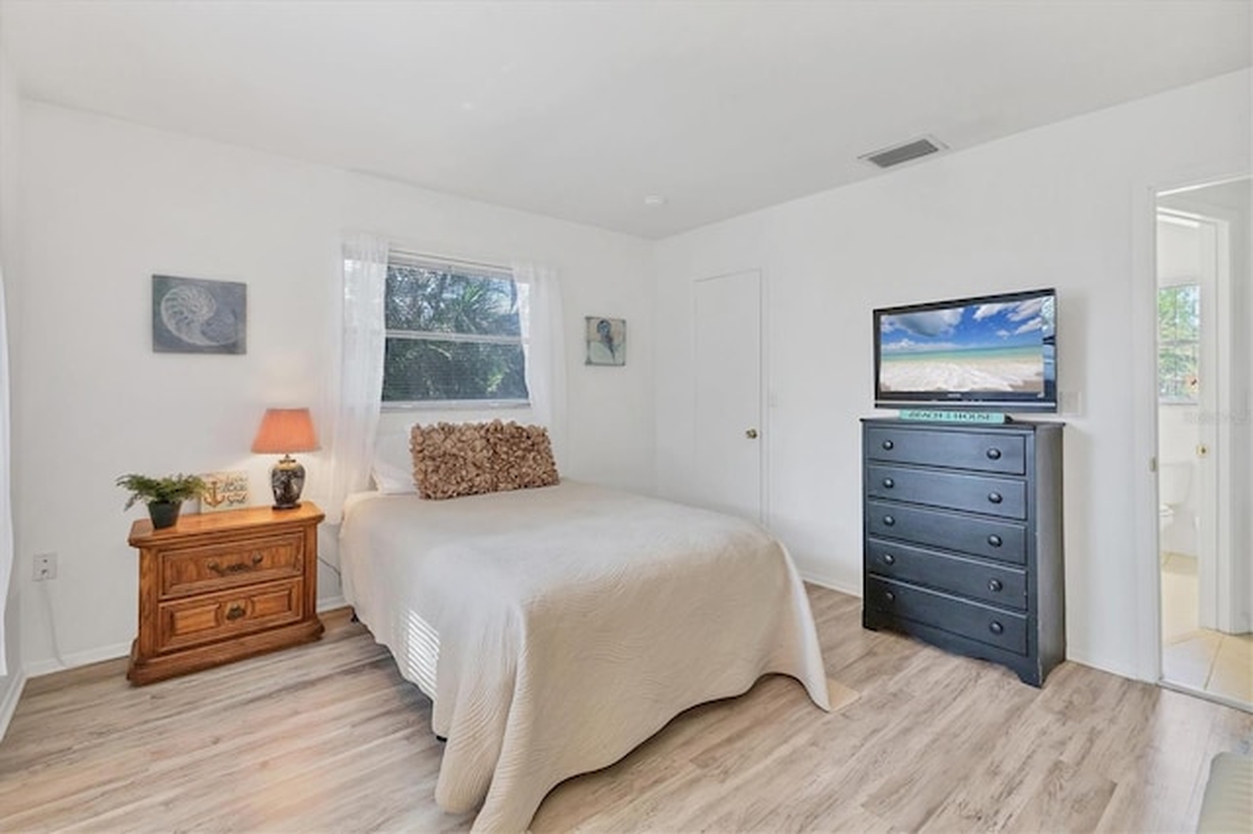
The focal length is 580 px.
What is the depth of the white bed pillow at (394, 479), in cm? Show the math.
Edge pixels: (371, 477), (413, 477)
Real size ≈ 23.2 cm
Apparent size = 413 - 371 = 42 px
Depth = focal length × real size / apparent size = 580 × 23.2 / 42 = 320.4 cm
